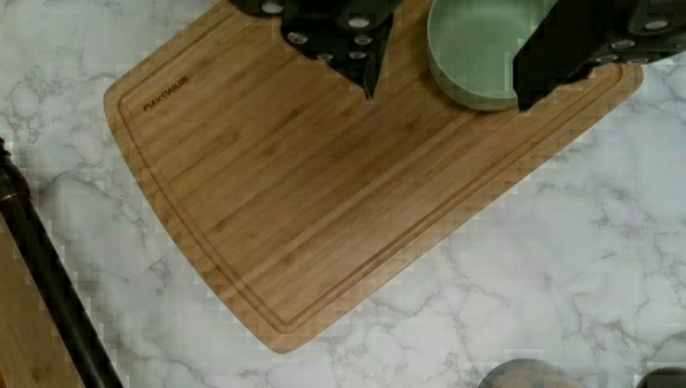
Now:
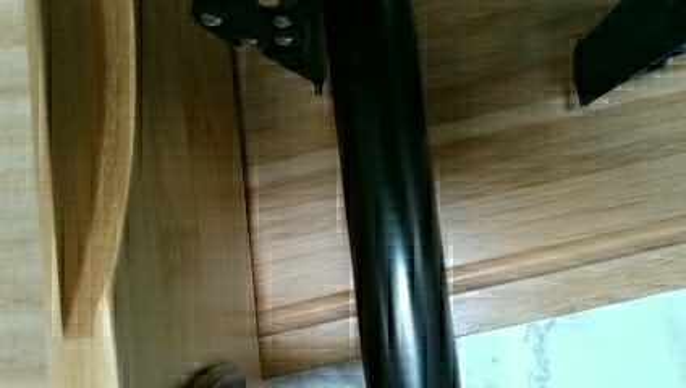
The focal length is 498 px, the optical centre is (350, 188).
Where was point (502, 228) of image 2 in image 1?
[411, 212]
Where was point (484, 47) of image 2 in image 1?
[373, 144]
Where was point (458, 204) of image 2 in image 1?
[390, 210]
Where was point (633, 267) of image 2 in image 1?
[468, 204]
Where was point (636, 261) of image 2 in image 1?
[468, 201]
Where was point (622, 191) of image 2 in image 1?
[450, 177]
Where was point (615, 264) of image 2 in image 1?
[461, 206]
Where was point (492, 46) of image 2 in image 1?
[375, 142]
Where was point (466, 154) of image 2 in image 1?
[385, 189]
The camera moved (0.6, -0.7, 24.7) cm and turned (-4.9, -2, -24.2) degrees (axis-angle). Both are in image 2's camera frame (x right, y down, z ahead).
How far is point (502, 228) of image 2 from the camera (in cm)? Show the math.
In image 1: (411, 212)
Lens distortion: small
With the camera's turn undone = (411, 212) rotated by (4.9, 2, 24.2) degrees = (422, 197)
Parallax in x = 422 - 502 = -80 px
Pixels from centre = 422 - 350 = 72 px
Depth = (focal length · move right - pixels from centre · move ahead) / parallax = (498 · 0.6 - 72 · 24.7) / (-80) = (298.8 - 1778.4) / (-80) = -1479.6 / (-80) = 18.5 cm
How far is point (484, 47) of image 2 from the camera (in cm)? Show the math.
In image 1: (373, 144)
Lens distortion: small
With the camera's turn undone = (373, 144) rotated by (4.9, 2, 24.2) degrees = (415, 119)
Parallax in y = 119 - 47 = 72 px
Pixels from centre = 119 - 188 = -69 px
Depth = (focal length · move down - pixels from centre · move ahead) / parallax = (498 · (-0.7) - (-69) · 24.7) / 72 = (-348.6 - (-1704.3)) / 72 = 1355.7 / 72 = 18.8 cm
